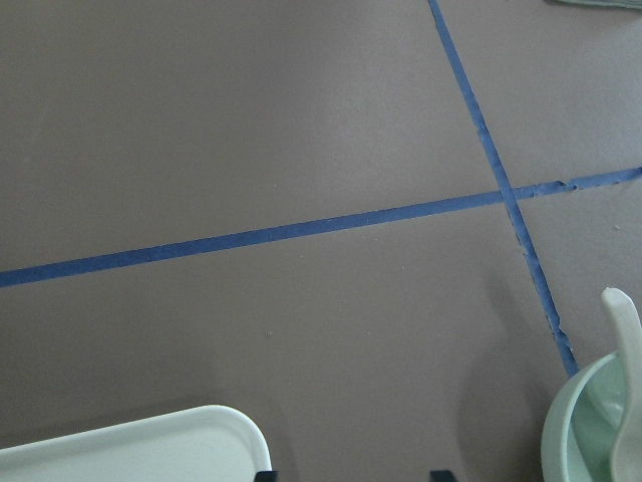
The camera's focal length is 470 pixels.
The depth of the point at x=478, y=97 is 38.3 cm.
Weighing the point at x=100, y=146 against the point at x=89, y=429 for camera distance, the nearer is the point at x=89, y=429.
From the look of it, the point at x=156, y=337 is 28.9 cm from the camera.
The z-distance from the camera to the point at x=82, y=191 is 31.3 cm.
The point at x=367, y=402 appears at a camera distance of 29.4 cm.
The point at x=89, y=429 and the point at x=478, y=97 sit about 36.5 cm from each other.
